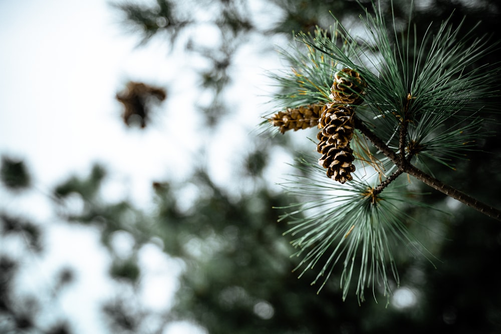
### Depth of the pine cone seen at column 336, row 160 from the viewer? (Unit: cm) Reply in plain English.
Measured from the camera, the pine cone seen at column 336, row 160 is 28.8 cm away.

### the cluster of pine cones seen at column 330, row 123 broader than 8.8 cm
True or false?
False

### What depth would a depth sensor at the camera report for the cluster of pine cones seen at column 330, row 123? (Unit: cm) Reply in plain English.
The distance from the camera to the cluster of pine cones seen at column 330, row 123 is 29.1 cm.

### Work out how far the small pine cone seen at column 297, row 117 is from the camera's viewpoint. (Unit: cm) Reply in plain English.
Seen from the camera, the small pine cone seen at column 297, row 117 lies at a depth of 34.3 cm.

### Jaw opening for the small pine cone seen at column 297, row 117? (Unit: cm) Reply in plain English.
Edge to edge, the small pine cone seen at column 297, row 117 spans 2.2 cm.

